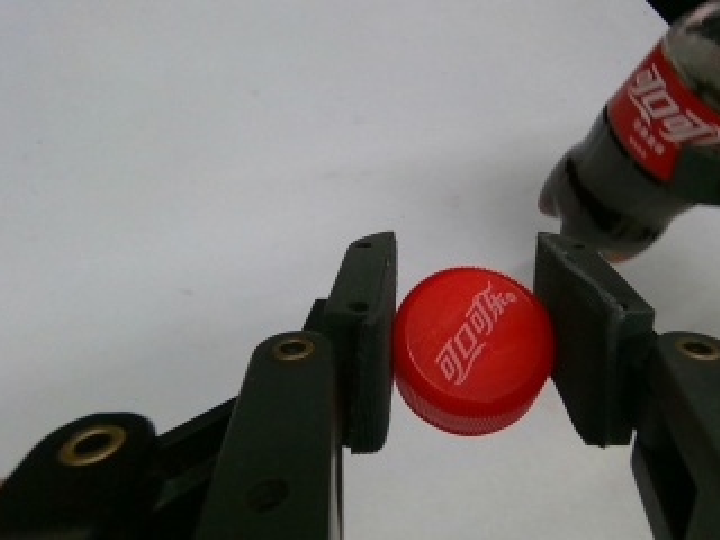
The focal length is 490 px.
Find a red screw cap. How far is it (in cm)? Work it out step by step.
Pixel: (473, 347)
Opposite edges: (473, 266), (473, 435)
Size in pixels = 435 − 266 = 169 px
Real size ≈ 3.2 cm
Depth = focal length × real size / size in pixels = 490 × 3.2 / 169 = 9.3 cm
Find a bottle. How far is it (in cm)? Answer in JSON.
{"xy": [653, 124], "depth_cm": 19.3}
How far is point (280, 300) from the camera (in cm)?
24.0
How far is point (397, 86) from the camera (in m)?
0.342
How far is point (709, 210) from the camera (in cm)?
39.8
